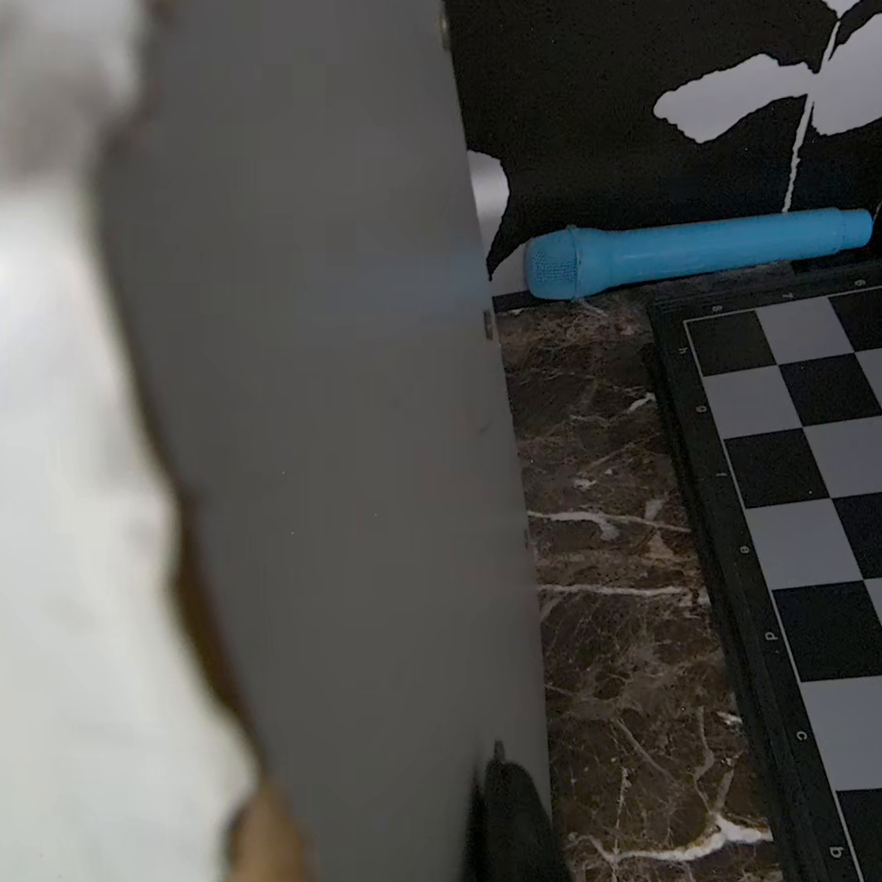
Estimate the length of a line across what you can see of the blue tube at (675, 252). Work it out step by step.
True span ≈ 23.8 cm
Opposite edges: (524, 267), (871, 235)
Apparent span = √((871 - 524)² + (267 - 235)²) = 348 px
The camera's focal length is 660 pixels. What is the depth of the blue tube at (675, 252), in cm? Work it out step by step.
Distance = focal length × true span / apparent span = 660 × 23.8 / 348 = 45.1 cm
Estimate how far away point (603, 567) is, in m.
0.376
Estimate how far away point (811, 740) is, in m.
0.277
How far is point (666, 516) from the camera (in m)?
0.382
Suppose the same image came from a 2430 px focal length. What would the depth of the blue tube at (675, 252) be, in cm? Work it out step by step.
Distance = focal length × true span / apparent span = 2430 × 23.8 / 348 = 166.2 cm
